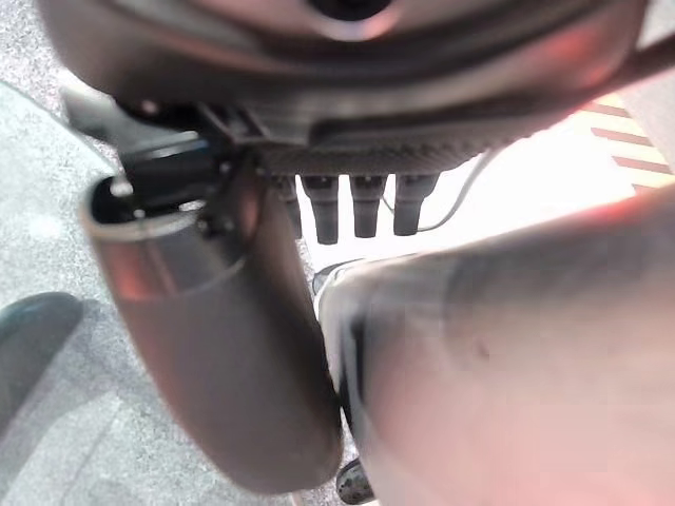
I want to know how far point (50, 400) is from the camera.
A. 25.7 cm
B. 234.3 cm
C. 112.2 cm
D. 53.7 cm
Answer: D. 53.7 cm
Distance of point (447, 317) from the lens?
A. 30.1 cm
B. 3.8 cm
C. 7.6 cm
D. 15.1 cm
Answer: C. 7.6 cm
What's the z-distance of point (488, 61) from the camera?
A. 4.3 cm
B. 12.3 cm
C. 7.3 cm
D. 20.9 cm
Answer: A. 4.3 cm
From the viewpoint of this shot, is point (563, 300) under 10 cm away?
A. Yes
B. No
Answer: A. Yes
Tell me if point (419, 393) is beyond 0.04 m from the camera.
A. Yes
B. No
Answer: A. Yes
